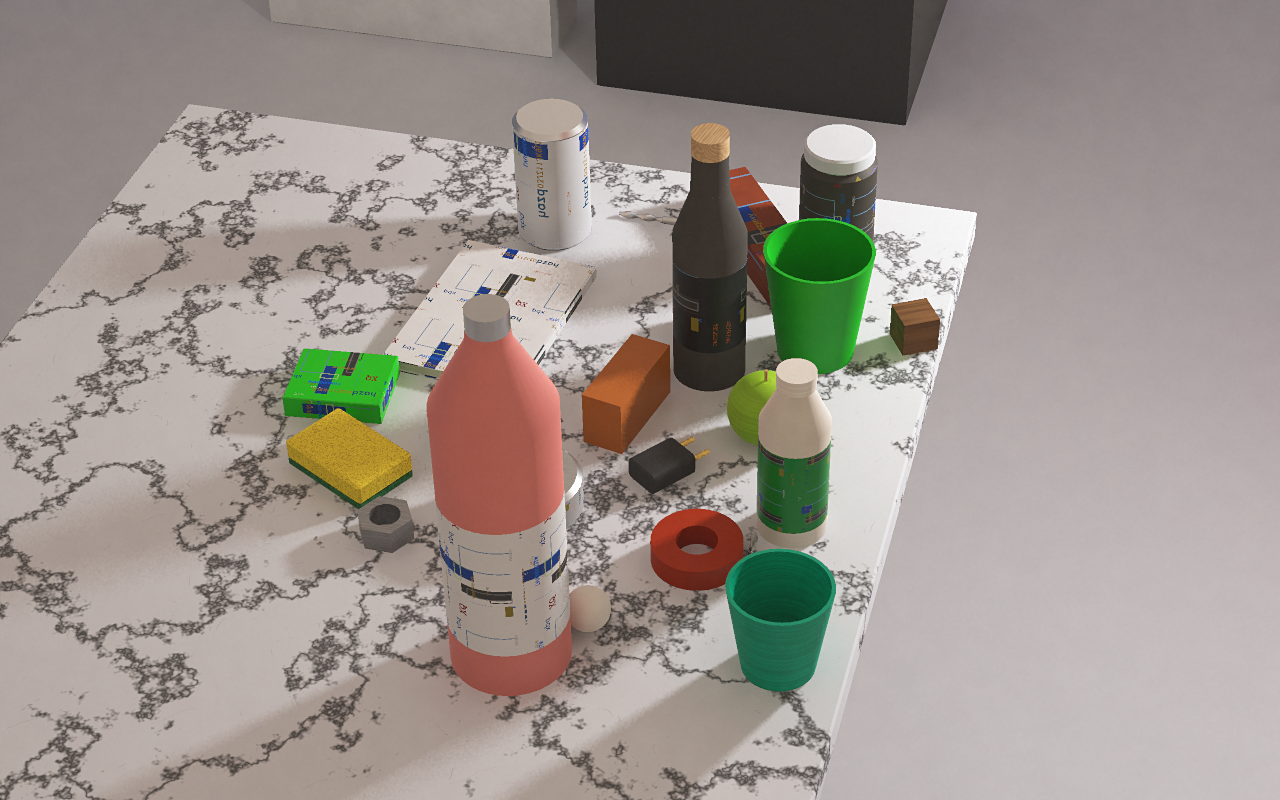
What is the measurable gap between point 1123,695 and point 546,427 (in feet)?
5.026

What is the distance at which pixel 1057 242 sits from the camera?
141.01 inches

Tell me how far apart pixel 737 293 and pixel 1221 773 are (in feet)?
3.969

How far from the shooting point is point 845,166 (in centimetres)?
194.8

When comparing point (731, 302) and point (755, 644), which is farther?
point (731, 302)

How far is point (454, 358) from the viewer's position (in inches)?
58.73

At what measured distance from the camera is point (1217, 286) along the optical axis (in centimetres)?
348.7

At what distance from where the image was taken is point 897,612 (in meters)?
2.957

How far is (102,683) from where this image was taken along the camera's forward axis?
5.405ft

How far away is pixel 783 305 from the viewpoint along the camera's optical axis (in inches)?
73.52

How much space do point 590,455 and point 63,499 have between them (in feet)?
1.359

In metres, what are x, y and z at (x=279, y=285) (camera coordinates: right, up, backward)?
(-0.316, 0.100, -2.016)

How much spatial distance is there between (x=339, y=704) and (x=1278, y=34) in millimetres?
2903

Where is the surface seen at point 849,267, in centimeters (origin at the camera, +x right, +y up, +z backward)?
(17.4, 11.0, -191.0)

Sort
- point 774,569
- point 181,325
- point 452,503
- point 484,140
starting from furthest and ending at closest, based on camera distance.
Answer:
point 484,140, point 181,325, point 774,569, point 452,503

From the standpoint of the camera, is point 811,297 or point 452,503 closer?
point 452,503

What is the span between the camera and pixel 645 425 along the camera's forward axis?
1860 millimetres
